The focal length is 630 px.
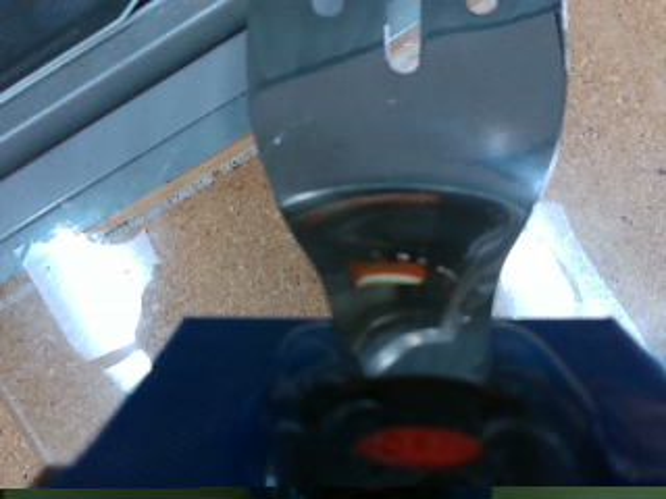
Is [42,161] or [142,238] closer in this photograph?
[42,161]

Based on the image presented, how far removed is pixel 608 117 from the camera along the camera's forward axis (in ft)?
0.77

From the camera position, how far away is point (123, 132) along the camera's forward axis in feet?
0.57

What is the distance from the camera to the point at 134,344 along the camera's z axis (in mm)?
235

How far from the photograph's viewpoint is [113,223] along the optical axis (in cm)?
17.6

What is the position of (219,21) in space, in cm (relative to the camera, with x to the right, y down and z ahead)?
(-3.0, -4.8, 16.6)

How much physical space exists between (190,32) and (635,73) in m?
0.16

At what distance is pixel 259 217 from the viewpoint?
9.41 inches

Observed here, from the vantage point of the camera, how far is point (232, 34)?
17.3cm

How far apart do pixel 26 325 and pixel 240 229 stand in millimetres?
89

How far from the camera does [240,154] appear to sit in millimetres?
178

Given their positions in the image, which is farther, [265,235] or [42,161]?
[265,235]

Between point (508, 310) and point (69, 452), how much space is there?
16.9 cm

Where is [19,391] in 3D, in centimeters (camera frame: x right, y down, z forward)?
(-11.8, 7.0, 23.6)

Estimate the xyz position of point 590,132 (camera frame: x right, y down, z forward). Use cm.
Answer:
(9.4, -2.8, 23.3)

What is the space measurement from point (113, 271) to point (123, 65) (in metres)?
0.10

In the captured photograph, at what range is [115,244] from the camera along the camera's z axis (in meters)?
0.24

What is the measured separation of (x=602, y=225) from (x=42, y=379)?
214 millimetres

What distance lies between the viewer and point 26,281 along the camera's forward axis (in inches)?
6.95

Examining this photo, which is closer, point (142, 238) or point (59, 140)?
point (59, 140)

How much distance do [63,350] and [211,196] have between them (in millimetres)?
80
